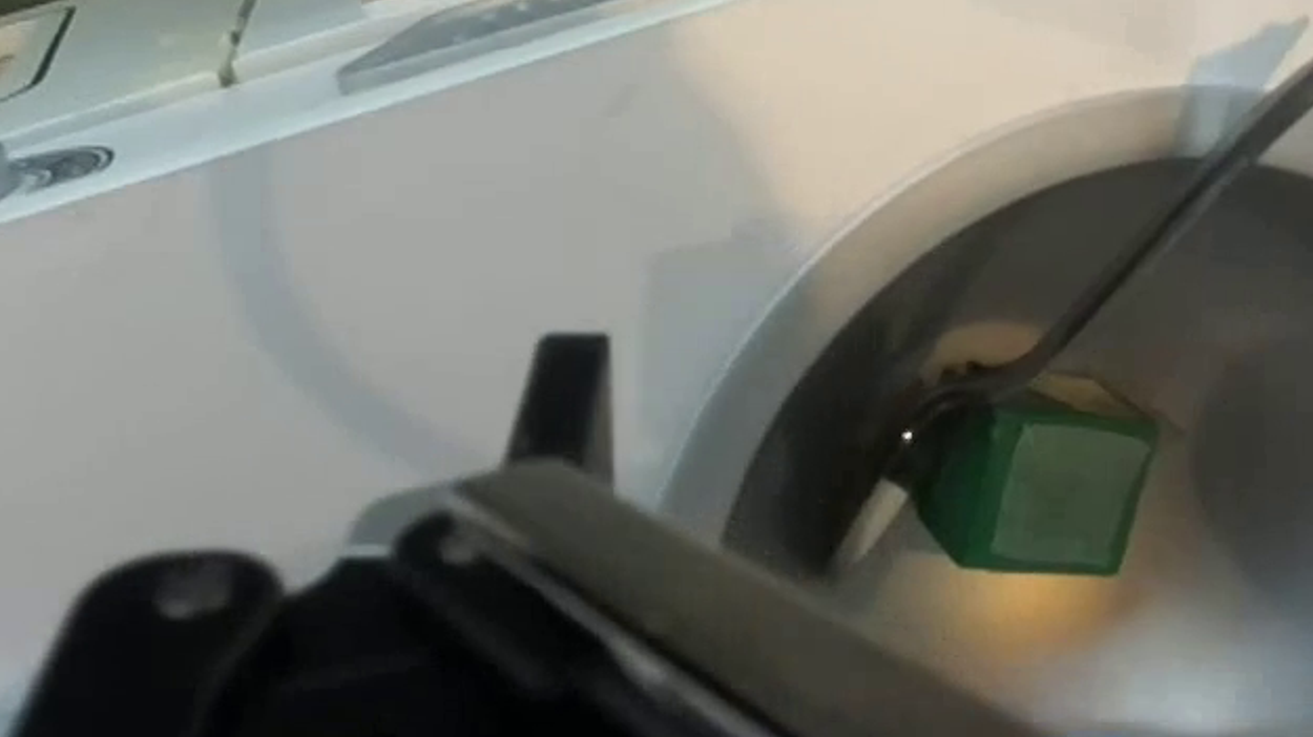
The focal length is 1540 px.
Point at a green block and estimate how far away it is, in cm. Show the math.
Location: (1026, 496)
Edge pixels: (930, 446), (1136, 505)
Apparent size = sqrt((1136 - 930)^2 + (505 - 446)^2) = 214 px
Actual size: about 3.9 cm
Depth = focal length * actual size / apparent size = 1540 * 3.9 / 214 = 28.1 cm
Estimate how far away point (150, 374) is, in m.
0.200
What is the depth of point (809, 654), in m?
0.089
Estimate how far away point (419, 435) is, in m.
0.211
